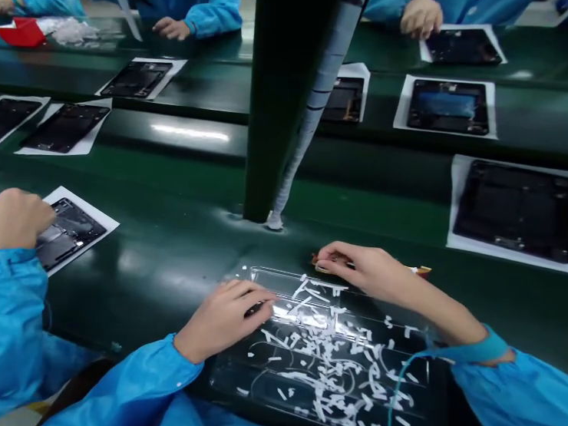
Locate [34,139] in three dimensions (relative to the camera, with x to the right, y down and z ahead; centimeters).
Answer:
(-66.7, -27.6, 51.4)

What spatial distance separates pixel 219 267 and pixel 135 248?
17.6cm

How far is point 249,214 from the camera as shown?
1.391 feet

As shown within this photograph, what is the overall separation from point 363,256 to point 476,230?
0.296 metres

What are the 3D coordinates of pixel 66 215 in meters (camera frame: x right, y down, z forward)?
(-0.443, 0.001, 0.393)

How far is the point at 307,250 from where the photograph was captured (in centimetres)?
44.0

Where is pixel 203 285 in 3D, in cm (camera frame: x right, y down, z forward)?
(-13.2, 16.0, 36.8)

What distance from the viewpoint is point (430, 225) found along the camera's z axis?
517mm

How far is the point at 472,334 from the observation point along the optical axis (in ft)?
0.936

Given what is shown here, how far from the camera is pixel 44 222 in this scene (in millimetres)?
266

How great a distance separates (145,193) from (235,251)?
0.810 feet

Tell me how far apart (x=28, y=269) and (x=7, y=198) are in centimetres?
13.4

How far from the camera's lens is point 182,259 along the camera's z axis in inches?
15.50

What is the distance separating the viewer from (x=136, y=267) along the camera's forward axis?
370 millimetres

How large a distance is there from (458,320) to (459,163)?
0.462 meters

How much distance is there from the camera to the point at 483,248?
50.6 centimetres

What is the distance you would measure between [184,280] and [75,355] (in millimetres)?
385

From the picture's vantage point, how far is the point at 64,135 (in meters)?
0.534
